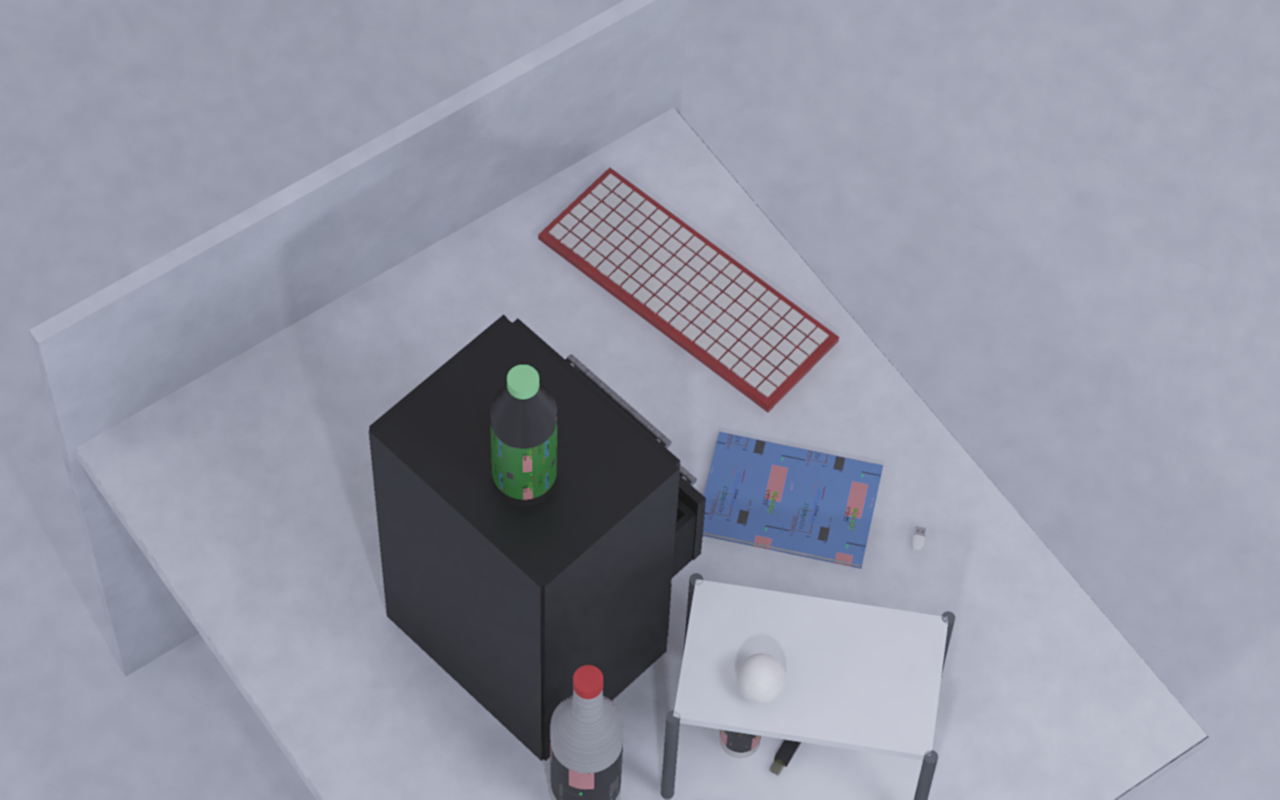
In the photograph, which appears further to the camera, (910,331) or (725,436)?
(910,331)

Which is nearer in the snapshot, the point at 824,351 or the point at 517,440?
the point at 517,440

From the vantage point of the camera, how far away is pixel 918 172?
475.4cm

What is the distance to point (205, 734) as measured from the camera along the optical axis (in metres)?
4.296

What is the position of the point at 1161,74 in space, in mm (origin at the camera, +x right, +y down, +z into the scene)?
(761, -475, 4849)

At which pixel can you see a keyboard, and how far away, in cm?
(689, 289), 391.6 cm

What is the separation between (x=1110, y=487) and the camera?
14.786 ft

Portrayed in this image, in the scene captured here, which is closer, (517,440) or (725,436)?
(517,440)

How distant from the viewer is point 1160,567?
14.594ft

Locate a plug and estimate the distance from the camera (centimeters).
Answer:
(918, 539), 376.7 centimeters

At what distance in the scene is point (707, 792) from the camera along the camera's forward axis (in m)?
3.604

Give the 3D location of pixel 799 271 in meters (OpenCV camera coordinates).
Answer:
(0.190, -0.153, 3.952)

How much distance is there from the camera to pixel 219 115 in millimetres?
4775

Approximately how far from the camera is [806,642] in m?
3.487

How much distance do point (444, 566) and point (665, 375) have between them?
0.531 meters

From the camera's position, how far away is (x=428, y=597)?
355.4 cm

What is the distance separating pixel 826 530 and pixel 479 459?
581mm

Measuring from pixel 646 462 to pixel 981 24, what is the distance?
1.742m

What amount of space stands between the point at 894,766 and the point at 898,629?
0.664ft
